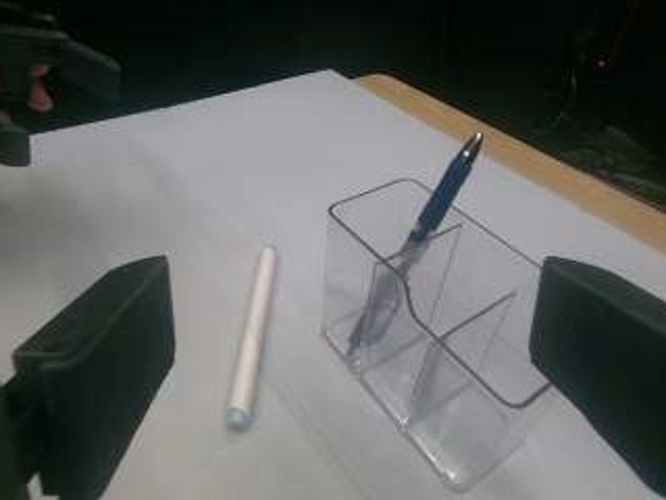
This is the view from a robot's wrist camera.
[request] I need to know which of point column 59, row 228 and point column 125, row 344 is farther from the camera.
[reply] Point column 59, row 228
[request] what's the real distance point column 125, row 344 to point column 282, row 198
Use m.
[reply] 0.346 metres
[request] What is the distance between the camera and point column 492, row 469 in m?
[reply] 0.239 metres
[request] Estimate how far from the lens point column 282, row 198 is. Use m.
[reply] 0.411 metres
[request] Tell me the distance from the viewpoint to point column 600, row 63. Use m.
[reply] 1.906 metres
